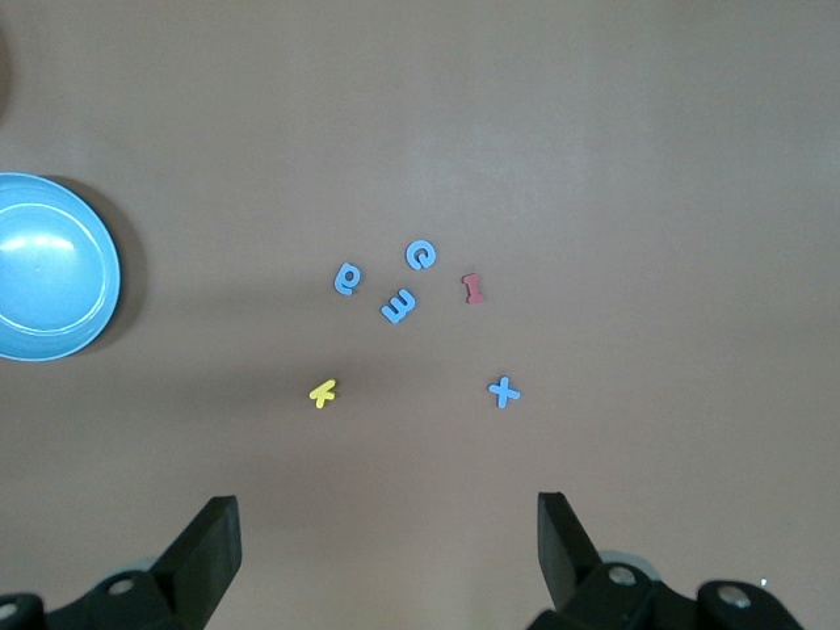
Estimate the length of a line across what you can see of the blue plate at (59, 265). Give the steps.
True span ≈ 18.4 cm
Edge pixels: (59, 185), (59, 357)
Span in pixels = 357 - 185 = 172 px
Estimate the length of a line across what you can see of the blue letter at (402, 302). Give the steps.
True span ≈ 3.8 cm
Edge pixels: (387, 318), (411, 294)
Span in pixels = √((411 - 387)² + (318 - 294)²) = 34 px
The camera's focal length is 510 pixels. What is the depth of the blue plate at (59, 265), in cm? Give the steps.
Distance = focal length × true span / span in pixels = 510 × 18.4 / 172 = 54.6 cm
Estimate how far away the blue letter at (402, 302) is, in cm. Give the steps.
Distance = focal length × true span / span in pixels = 510 × 3.8 / 34 = 57.0 cm
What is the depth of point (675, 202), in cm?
56.4
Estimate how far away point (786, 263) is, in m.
0.580
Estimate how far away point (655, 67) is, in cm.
53.8
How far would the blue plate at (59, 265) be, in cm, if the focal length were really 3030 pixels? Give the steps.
Distance = focal length × true span / span in pixels = 3030 × 18.4 / 172 = 324.1 cm
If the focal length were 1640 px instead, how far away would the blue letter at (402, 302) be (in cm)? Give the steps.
Distance = focal length × true span / span in pixels = 1640 × 3.8 / 34 = 183.3 cm
